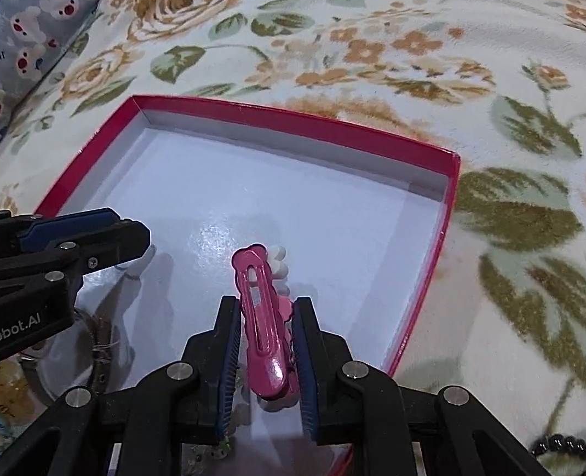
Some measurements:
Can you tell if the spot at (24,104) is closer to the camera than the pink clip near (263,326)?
No
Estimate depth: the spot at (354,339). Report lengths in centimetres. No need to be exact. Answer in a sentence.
The estimated depth of the spot at (354,339) from the camera is 13 cm.
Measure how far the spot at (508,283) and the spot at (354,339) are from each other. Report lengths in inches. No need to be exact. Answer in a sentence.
The spot at (354,339) lies at a distance from the spot at (508,283) of about 3 in.
